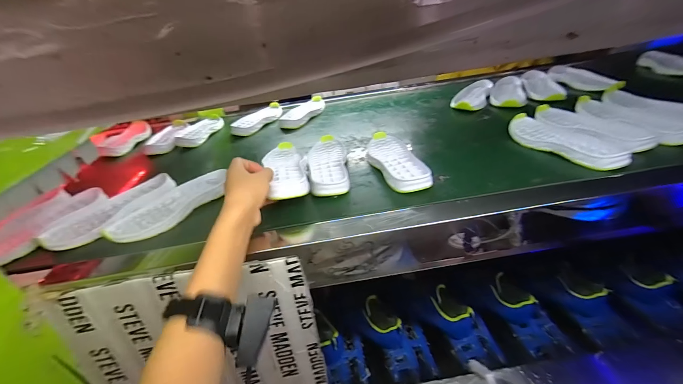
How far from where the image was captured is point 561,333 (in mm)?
629

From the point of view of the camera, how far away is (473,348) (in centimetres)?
62.2

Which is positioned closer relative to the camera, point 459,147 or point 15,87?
point 15,87

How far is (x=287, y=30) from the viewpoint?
0.107m

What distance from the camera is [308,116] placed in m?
0.854

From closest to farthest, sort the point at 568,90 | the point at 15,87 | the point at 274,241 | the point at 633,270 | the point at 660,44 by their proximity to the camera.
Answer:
the point at 15,87 → the point at 274,241 → the point at 633,270 → the point at 568,90 → the point at 660,44

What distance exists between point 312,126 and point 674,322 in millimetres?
954

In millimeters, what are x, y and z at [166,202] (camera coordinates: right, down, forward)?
(-310, 19, 525)

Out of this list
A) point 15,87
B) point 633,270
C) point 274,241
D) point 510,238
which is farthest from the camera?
point 510,238

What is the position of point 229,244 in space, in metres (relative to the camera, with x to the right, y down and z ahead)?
(-0.126, 0.059, 0.331)

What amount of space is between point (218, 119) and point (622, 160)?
3.130 feet

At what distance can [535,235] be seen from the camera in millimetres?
1111

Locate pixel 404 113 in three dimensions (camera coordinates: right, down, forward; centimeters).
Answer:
(17.1, -21.4, 80.2)

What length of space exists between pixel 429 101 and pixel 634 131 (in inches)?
18.11

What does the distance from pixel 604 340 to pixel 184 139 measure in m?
1.080

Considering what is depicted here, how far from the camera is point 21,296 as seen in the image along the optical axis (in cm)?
36.8

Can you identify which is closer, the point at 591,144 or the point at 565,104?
the point at 591,144

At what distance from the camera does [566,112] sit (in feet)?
2.049

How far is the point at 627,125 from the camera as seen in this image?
54.0 cm

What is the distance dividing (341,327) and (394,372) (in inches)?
5.98

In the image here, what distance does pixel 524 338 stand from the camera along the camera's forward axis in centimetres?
63.3

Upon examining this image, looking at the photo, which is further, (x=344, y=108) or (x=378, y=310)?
(x=344, y=108)

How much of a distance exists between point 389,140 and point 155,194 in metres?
0.471
